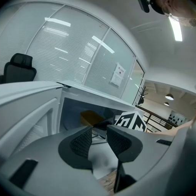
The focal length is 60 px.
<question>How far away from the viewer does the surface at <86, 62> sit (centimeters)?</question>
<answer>86.0 centimeters</answer>
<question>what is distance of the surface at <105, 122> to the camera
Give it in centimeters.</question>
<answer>23.5 centimeters</answer>
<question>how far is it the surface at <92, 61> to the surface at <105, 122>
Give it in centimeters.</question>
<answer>99.2 centimeters</answer>
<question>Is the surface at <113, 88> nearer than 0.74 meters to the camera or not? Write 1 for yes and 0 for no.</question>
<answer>0</answer>
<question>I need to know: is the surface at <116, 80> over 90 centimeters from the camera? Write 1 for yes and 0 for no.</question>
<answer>1</answer>
